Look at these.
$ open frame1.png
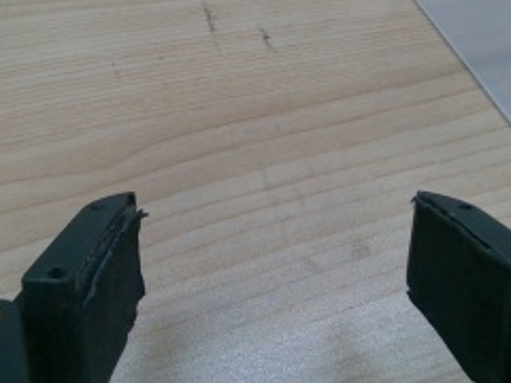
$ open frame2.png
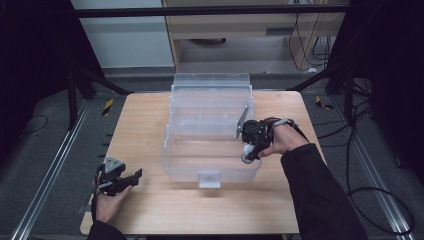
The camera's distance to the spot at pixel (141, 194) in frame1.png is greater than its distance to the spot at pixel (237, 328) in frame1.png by twenty-six millimetres.
